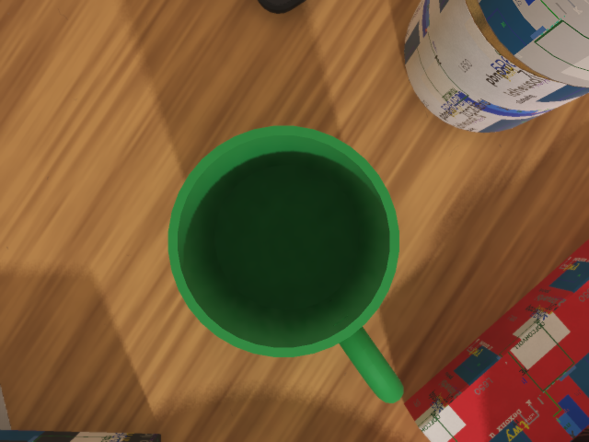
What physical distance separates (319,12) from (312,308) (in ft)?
0.449

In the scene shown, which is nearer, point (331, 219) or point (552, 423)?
point (552, 423)

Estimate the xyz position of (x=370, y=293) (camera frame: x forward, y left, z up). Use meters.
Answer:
(0.216, -0.025, -0.024)

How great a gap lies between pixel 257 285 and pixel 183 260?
9.2 centimetres

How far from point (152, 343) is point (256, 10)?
0.532 ft

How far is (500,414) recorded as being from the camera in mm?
266

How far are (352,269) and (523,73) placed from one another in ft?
0.410

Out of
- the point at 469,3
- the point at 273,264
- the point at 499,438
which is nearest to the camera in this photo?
the point at 469,3

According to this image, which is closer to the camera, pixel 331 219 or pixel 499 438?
pixel 499 438

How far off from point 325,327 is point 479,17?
0.368 feet

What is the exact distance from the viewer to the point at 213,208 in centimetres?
27.5

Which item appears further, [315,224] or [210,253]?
[315,224]

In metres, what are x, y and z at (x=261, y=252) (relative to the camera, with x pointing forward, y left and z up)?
(0.301, 0.015, -0.015)

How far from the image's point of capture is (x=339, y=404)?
0.304 m

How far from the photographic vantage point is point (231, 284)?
0.976 ft

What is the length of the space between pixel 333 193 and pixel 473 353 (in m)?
0.094

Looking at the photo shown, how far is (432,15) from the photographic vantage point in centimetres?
24.1

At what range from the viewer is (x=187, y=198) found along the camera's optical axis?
0.678ft

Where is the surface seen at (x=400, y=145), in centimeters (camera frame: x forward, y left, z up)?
(30.6, -4.9, 3.5)

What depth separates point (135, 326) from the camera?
0.305 metres

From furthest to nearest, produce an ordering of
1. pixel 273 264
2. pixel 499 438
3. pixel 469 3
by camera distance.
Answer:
1. pixel 273 264
2. pixel 499 438
3. pixel 469 3

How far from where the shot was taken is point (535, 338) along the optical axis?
0.872ft

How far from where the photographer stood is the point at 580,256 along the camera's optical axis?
0.963ft
